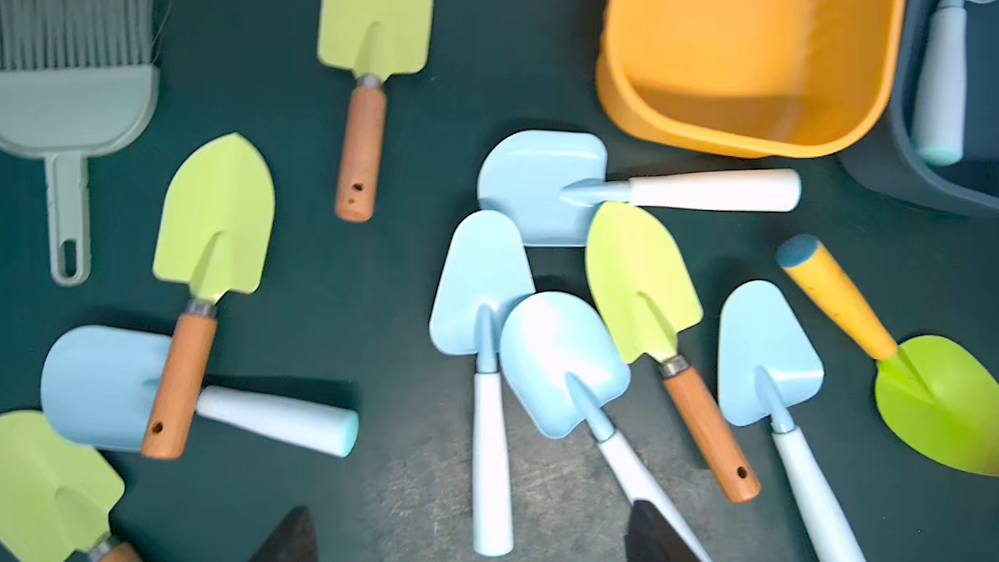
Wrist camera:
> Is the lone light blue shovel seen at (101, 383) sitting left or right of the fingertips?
left
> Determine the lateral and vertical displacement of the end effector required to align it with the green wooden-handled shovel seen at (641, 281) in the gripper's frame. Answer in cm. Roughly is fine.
right 11 / down 10
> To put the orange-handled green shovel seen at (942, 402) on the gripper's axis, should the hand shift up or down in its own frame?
down
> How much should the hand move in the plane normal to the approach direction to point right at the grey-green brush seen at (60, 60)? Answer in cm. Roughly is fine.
left 27 / up 3
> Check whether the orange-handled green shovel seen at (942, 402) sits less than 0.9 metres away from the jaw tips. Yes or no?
Yes
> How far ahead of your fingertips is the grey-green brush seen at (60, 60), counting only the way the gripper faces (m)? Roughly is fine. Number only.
0.27
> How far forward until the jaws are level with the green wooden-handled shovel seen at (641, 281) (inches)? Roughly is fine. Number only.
8
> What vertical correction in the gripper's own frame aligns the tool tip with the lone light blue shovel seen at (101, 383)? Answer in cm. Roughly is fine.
down 14
